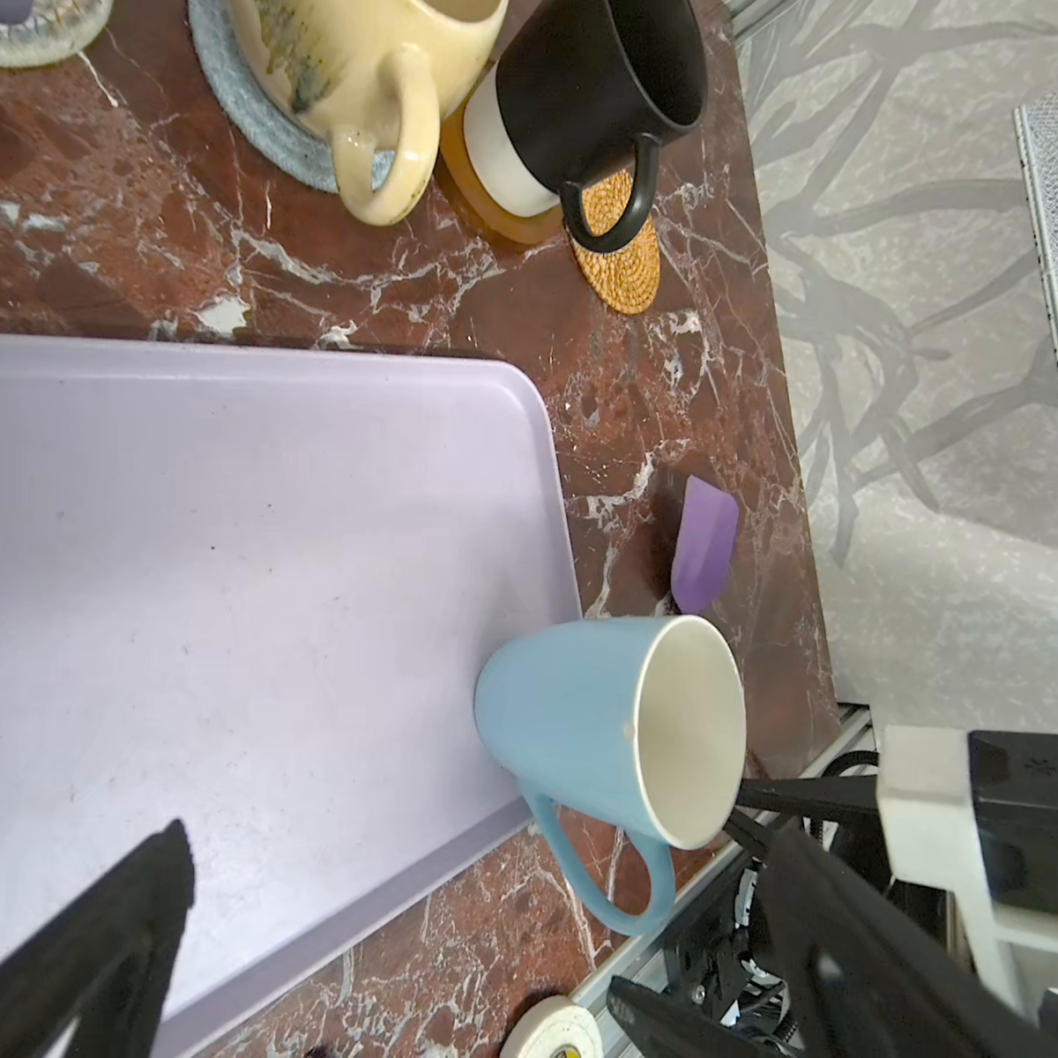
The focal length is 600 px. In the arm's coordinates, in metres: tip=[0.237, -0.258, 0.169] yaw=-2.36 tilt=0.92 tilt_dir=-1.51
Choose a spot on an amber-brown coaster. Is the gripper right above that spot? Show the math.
Amber-brown coaster: pixel (622, 273)
Where the gripper would land: (178, 745)
Offset right in the image ~ 0.267 m
Offset up in the image ~ 0.272 m
Image right, in the arm's axes = (cos(yaw), sin(yaw)) = (cos(-2.36), sin(-2.36)) = (-0.710, -0.704)
Image up, in the arm's axes = (-sin(yaw), cos(yaw)) = (0.704, -0.710)
Move = offset right * image right + offset up * image up = 0.267 * (-0.710, -0.704) + 0.272 * (0.704, -0.710) = (0.002, -0.381) m
Target = tip + move = (0.237, -0.258) + (0.002, -0.381) = (0.239, -0.639) m
Distance to move = sqrt(0.002**2 + (-0.381)**2) = 0.381 m
Lined up (within 0.02 m)? 0.381 >= 0.02, so no
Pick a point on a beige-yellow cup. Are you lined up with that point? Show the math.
Beige-yellow cup: pixel (364, 68)
Where the gripper would land: (178, 745)
Offset right in the image ~ 0.024 m
Offset up in the image ~ 0.220 m
Image right, in the arm's axes = (cos(yaw), sin(yaw)) = (cos(-2.36), sin(-2.36)) = (-0.710, -0.704)
Image up, in the arm's axes = (-sin(yaw), cos(yaw)) = (0.704, -0.710)
Move = offset right * image right + offset up * image up = 0.024 * (-0.710, -0.704) + 0.220 * (0.704, -0.710) = (0.138, -0.173) m
Target = tip + move = (0.237, -0.258) + (0.138, -0.173) = (0.375, -0.431) m
Distance to move = sqrt(0.138**2 + (-0.173)**2) = 0.221 m
Lined up (within 0.02 m)? 0.221 >= 0.02, so no
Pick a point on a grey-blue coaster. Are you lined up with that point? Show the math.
Grey-blue coaster: pixel (270, 130)
Where the gripper would land: (178, 745)
Offset right in the image ~ 0.015 m
Offset up in the image ~ 0.236 m
Image right, in the arm's axes = (cos(yaw), sin(yaw)) = (cos(-2.36), sin(-2.36)) = (-0.710, -0.704)
Image up, in the arm's axes = (-sin(yaw), cos(yaw)) = (0.704, -0.710)
Move = offset right * image right + offset up * image up = 0.015 * (-0.710, -0.704) + 0.236 * (0.704, -0.710) = (0.155, -0.178) m
Target = tip + move = (0.237, -0.258) + (0.155, -0.178) = (0.392, -0.436) m
Distance to move = sqrt(0.155**2 + (-0.178)**2) = 0.236 m
Lined up (within 0.02 m)? 0.236 >= 0.02, so no
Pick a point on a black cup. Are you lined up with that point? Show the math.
Black cup: pixel (605, 63)
Where the gripper would land: (178, 745)
Offset right in the image ~ 0.120 m
Offset up in the image ~ 0.261 m
Image right, in the arm's axes = (cos(yaw), sin(yaw)) = (cos(-2.36), sin(-2.36)) = (-0.710, -0.704)
Image up, in the arm's axes = (-sin(yaw), cos(yaw)) = (0.704, -0.710)
Move = offset right * image right + offset up * image up = 0.120 * (-0.710, -0.704) + 0.261 * (0.704, -0.710) = (0.099, -0.270) m
Target = tip + move = (0.237, -0.258) + (0.099, -0.270) = (0.336, -0.528) m
Distance to move = sqrt(0.099**2 + (-0.270)**2) = 0.288 m
Lined up (within 0.02 m)? 0.288 >= 0.02, so no
